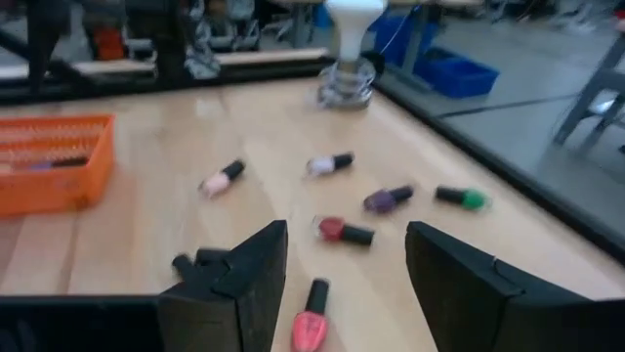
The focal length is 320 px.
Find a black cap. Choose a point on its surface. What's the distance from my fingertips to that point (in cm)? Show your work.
Where the fingertips would meet: at (344, 230), depth ~ 10.9 cm
Black cap: at (319, 287), depth ~ 25.9 cm
Ahead = object depth - fingertip depth = 25.9 - 10.9 = 15.0 cm
Right of the fingertips ~ -0.6 cm
Down from the fingertips ~ 7.3 cm
Distance = sqrt(ahead**2 + right**2 + down**2) = sqrt(15.0**2 + (-0.6)**2 + 7.3**2) = 16.7 cm
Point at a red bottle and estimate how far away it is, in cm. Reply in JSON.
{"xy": [309, 323], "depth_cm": 23.1}
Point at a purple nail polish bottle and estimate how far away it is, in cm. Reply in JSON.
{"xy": [383, 200], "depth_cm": 34.7}
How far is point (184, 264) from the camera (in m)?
0.27
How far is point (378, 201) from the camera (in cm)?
34.6
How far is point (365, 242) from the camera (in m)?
0.30
